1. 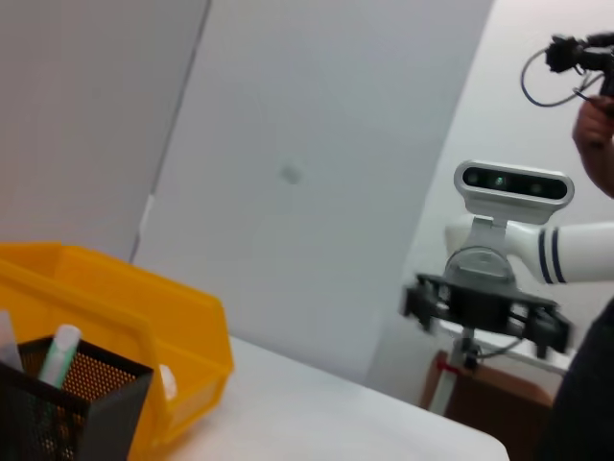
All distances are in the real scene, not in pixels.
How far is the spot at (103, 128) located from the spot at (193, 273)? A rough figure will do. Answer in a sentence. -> They're about 29 cm apart.
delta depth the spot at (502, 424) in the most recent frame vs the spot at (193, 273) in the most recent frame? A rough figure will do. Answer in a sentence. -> That's about 148 cm.
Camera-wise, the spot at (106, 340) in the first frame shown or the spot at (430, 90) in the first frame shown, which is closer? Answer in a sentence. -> The spot at (106, 340) in the first frame shown is closer to the camera.
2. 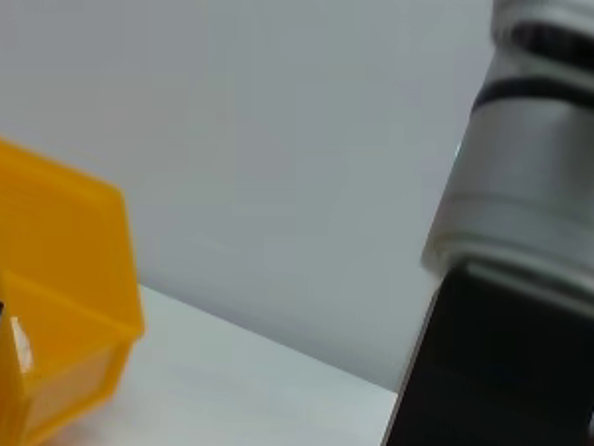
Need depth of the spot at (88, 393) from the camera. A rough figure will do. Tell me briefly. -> Estimated at 55 cm.
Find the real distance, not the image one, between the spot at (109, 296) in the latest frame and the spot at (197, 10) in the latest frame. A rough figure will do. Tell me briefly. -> Estimated: 37 cm.
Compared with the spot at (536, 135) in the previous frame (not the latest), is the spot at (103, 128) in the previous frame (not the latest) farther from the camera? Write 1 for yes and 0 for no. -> 0
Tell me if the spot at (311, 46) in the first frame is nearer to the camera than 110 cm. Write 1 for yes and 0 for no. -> 1
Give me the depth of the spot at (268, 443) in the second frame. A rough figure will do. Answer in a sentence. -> That's 68 cm.
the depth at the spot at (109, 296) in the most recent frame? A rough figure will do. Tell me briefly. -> 58 cm from the camera.
